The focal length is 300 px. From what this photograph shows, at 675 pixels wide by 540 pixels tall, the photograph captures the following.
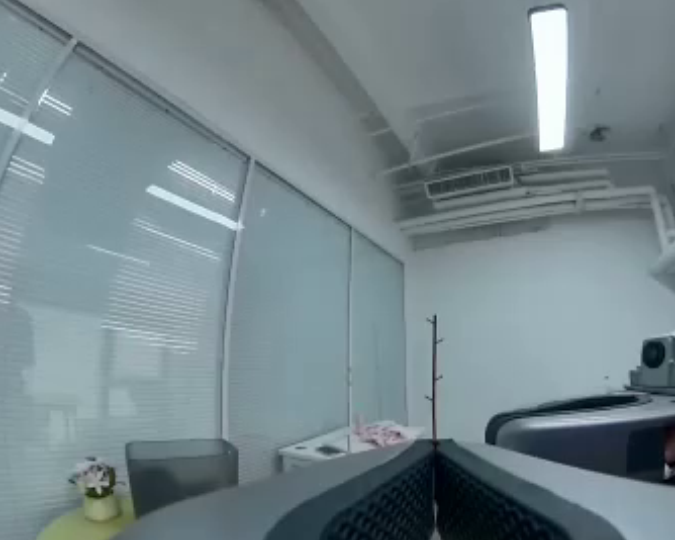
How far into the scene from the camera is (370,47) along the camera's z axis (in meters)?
2.117

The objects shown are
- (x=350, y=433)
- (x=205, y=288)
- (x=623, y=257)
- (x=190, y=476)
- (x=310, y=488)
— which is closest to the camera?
(x=310, y=488)

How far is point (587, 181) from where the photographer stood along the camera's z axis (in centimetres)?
228.1

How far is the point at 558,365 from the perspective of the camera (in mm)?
2315

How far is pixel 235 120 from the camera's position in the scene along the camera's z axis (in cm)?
176.4

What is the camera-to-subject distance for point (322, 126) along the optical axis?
2.458m

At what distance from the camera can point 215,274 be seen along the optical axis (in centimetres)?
158.3

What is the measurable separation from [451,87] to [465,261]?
180.6cm

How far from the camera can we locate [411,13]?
179.1 cm

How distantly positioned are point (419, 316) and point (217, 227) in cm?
235.1

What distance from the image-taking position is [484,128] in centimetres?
260.7

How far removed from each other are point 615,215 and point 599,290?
903 millimetres

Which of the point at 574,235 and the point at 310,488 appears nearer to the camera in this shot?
the point at 310,488

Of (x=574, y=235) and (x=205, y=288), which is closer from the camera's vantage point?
(x=205, y=288)

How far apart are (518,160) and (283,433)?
10.909 ft

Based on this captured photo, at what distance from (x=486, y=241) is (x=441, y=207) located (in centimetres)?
65.8

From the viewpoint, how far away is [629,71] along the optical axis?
1463 millimetres

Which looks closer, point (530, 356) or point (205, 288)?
point (205, 288)

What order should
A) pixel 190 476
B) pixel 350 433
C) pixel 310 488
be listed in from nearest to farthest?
pixel 310 488
pixel 190 476
pixel 350 433

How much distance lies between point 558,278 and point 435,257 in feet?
4.607

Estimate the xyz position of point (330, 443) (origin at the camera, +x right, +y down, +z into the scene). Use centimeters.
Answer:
(-8.5, 102.3, 169.3)

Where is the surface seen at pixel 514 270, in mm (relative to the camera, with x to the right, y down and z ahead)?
(1840, -21, 2849)

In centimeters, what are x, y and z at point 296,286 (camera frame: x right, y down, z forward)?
(-26.6, 10.2, 201.6)
